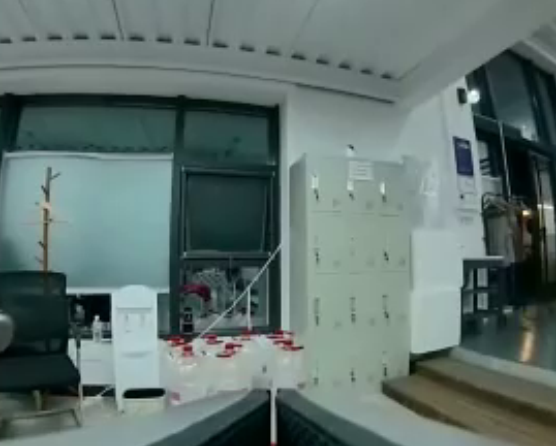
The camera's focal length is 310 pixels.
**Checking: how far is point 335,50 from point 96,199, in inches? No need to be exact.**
98 in

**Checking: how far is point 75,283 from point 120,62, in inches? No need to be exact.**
75 in

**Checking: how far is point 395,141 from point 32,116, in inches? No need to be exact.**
141 in

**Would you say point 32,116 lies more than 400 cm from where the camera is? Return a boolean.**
false

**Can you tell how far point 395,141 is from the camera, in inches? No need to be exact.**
119 in

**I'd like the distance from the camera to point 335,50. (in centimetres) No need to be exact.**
256 cm

